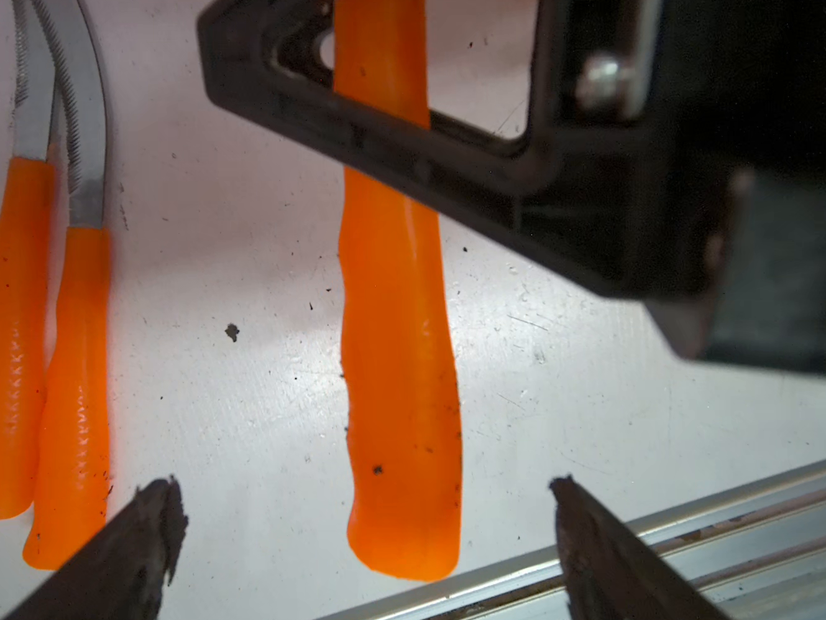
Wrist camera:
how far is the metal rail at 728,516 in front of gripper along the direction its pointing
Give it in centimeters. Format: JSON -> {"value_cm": 8.2}
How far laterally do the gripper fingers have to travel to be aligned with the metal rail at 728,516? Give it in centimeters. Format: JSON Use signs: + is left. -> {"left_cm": -20.1}
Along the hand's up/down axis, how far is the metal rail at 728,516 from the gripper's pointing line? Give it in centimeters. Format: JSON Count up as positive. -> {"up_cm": -12.6}
